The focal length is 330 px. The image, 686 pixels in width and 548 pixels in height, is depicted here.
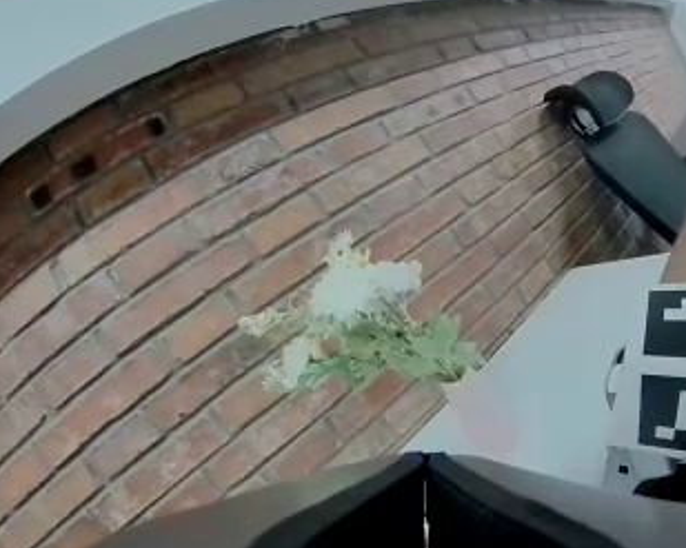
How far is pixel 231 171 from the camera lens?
0.493 m

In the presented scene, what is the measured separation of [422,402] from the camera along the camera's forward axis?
52.5 centimetres

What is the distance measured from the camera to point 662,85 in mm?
1109

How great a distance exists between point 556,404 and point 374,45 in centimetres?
70.4

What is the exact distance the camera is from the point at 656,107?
3.329ft

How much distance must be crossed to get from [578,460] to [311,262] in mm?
439

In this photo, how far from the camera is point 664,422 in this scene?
95 millimetres

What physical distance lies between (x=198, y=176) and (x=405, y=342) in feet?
1.221

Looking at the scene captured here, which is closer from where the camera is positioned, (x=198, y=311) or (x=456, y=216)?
(x=198, y=311)

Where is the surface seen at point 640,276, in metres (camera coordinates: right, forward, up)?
(0.511, 0.439, 0.000)

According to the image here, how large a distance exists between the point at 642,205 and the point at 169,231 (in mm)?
838

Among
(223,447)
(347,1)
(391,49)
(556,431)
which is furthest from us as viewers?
(391,49)

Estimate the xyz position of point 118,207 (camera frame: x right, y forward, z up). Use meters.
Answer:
(-0.315, 0.445, 0.092)

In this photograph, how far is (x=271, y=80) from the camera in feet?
1.724

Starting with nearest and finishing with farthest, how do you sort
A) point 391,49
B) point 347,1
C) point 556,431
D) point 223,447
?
point 556,431
point 223,447
point 347,1
point 391,49

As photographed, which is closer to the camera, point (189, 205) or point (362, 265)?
point (362, 265)

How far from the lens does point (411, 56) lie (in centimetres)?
61.2

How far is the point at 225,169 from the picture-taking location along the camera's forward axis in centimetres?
49.1

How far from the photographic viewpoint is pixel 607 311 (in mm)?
438

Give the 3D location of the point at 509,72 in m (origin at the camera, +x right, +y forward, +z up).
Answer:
(0.390, 0.696, 0.515)

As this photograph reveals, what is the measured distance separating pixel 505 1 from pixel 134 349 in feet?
3.872

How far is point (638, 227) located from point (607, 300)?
2.020 feet

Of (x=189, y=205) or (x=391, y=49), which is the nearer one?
(x=189, y=205)
